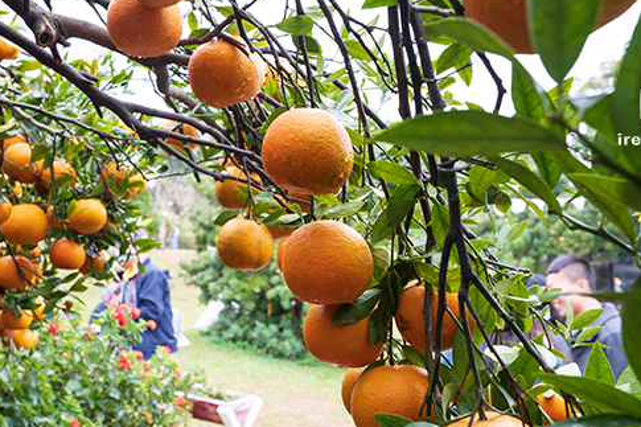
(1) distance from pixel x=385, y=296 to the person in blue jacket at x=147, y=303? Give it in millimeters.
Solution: 3786 mm
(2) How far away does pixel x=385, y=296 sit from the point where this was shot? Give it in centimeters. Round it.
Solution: 99 cm
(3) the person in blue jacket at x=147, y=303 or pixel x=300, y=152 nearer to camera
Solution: pixel x=300, y=152
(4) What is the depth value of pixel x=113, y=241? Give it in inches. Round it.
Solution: 77 in
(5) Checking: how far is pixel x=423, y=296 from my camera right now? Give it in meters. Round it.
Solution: 0.97 m
